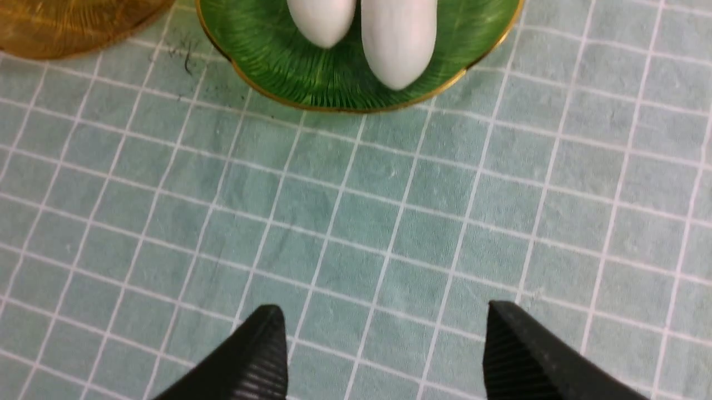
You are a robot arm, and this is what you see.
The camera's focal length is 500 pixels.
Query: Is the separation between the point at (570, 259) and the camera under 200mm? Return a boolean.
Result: false
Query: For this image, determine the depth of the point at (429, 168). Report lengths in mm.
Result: approx. 384mm
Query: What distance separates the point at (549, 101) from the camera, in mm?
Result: approx. 381mm
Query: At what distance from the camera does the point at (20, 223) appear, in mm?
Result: approx. 425mm
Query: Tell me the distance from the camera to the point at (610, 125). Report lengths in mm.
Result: approx. 371mm
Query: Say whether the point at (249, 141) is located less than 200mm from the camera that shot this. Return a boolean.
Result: false
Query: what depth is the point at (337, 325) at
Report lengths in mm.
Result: approx. 371mm
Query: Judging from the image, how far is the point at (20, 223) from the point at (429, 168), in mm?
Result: approx. 344mm
